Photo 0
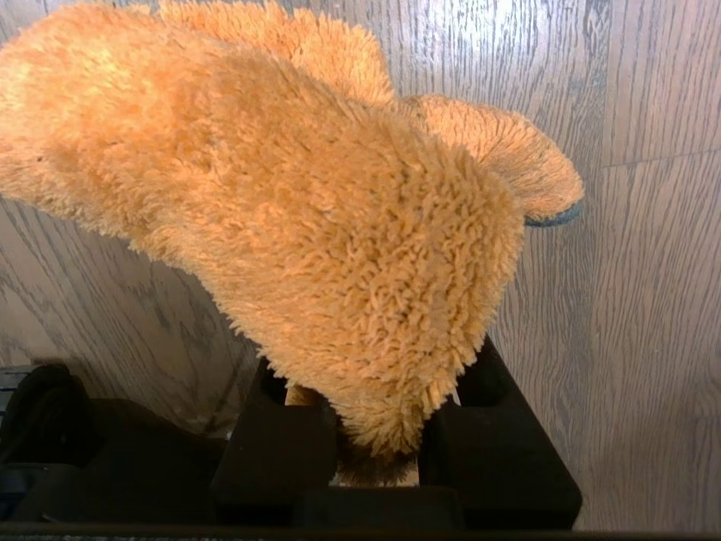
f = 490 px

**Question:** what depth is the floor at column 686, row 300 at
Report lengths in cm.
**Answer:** The camera is 53.1 cm from the floor at column 686, row 300.

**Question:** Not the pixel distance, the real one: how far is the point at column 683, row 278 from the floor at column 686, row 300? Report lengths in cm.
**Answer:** Around 2.9 cm, point to point.

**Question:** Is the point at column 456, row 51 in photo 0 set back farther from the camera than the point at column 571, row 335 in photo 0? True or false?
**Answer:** false

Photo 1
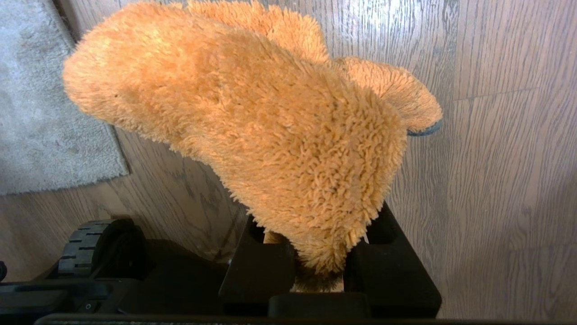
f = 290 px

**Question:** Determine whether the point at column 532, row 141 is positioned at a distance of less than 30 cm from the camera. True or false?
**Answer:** false

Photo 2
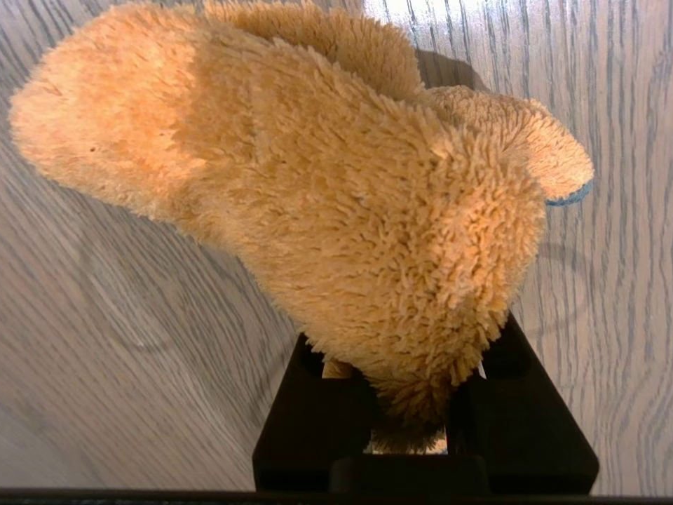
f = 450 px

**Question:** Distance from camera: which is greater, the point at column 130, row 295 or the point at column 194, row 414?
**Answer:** That would be the point at column 194, row 414.

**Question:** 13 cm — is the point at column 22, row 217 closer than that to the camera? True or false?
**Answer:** false

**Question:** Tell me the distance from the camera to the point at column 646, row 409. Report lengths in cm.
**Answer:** It's about 29.5 cm away.

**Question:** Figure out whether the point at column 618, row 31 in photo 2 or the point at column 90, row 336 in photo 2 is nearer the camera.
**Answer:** The point at column 618, row 31 in photo 2, by the look of it.

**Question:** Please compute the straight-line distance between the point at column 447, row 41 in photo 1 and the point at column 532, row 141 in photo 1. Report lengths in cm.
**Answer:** About 23.4 cm, straight-line.

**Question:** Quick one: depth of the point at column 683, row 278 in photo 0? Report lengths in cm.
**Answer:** Estimated at 51.9 cm.

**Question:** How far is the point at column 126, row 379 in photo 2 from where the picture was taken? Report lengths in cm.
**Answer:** Its depth is about 29.5 cm.

